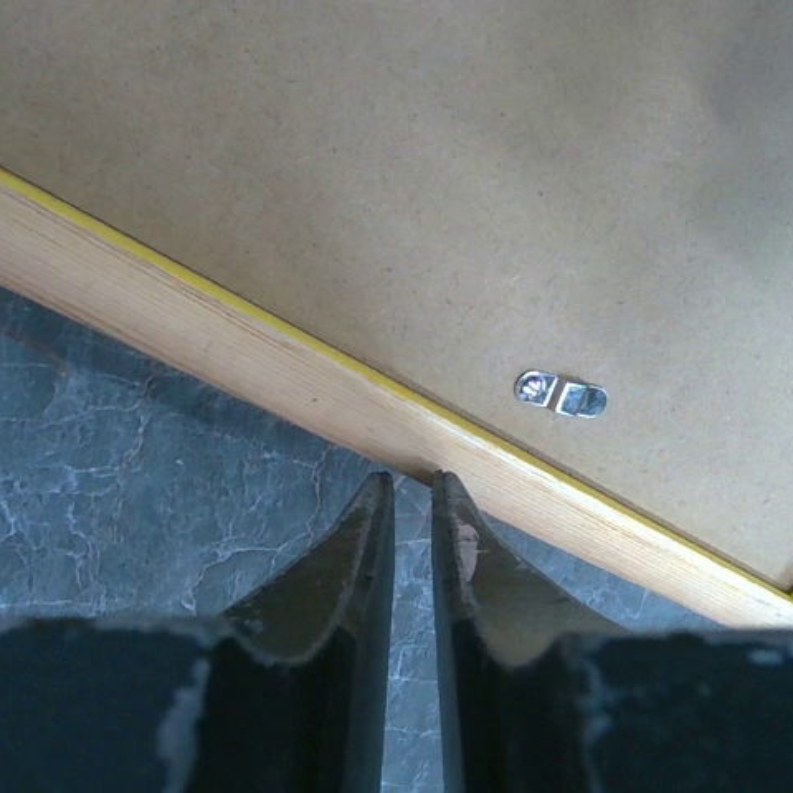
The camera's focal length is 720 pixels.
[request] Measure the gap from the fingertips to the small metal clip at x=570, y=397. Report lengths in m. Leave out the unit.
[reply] 0.043
